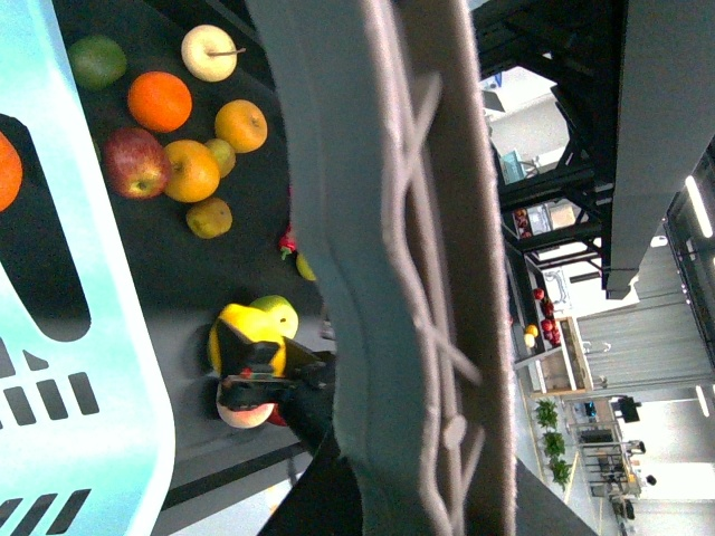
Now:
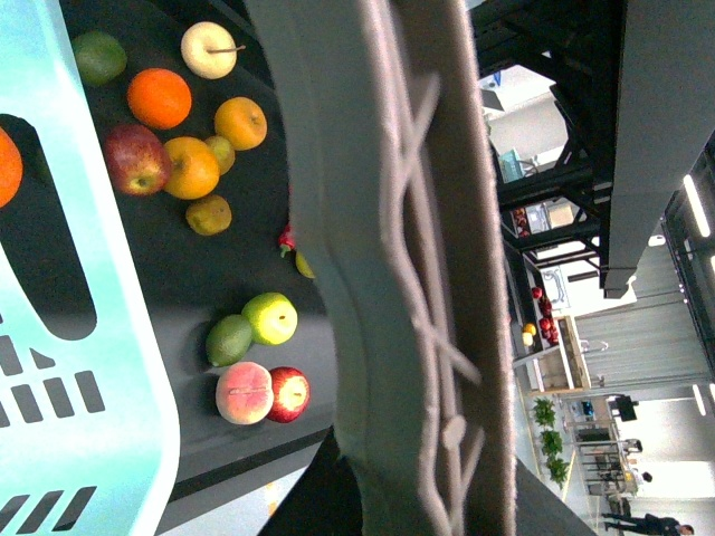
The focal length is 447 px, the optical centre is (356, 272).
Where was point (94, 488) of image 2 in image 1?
[88, 490]
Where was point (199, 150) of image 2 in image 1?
[199, 153]
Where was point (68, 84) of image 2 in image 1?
[62, 88]
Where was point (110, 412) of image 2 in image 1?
[104, 414]
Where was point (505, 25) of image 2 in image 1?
[506, 26]
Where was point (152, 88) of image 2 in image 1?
[153, 91]
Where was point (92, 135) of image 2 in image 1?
[86, 139]
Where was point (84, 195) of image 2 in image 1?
[81, 200]
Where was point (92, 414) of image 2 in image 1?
[86, 416]
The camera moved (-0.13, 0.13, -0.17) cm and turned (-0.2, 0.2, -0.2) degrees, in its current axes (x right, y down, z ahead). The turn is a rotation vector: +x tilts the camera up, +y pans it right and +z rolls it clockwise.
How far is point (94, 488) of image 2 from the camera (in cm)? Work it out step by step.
In image 1: (88, 490)
Lens distortion: small
Without the rotation = (88, 490) rotated by (0.2, -0.2, 0.2) degrees = (86, 488)
Shift in x = 86 - 94 = -8 px, too small to triangulate
Depth by eye: about 20.7 cm
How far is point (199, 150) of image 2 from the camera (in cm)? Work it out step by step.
In image 1: (199, 153)
Lens distortion: small
Without the rotation = (199, 153) rotated by (0.2, -0.2, 0.2) degrees = (198, 151)
Shift in x = 198 - 199 = -1 px, too small to triangulate
Depth by eye: about 58.2 cm
